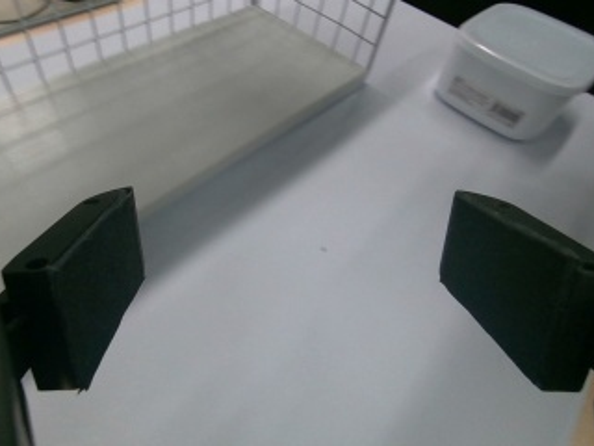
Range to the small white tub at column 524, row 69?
Approximately 33.8 cm.

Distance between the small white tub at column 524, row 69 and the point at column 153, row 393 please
Approximately 35.9 cm.

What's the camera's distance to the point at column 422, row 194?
Approximately 32.1 cm.

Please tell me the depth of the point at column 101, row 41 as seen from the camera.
Approximately 34.1 cm.

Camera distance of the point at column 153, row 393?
Approximately 19.6 cm.

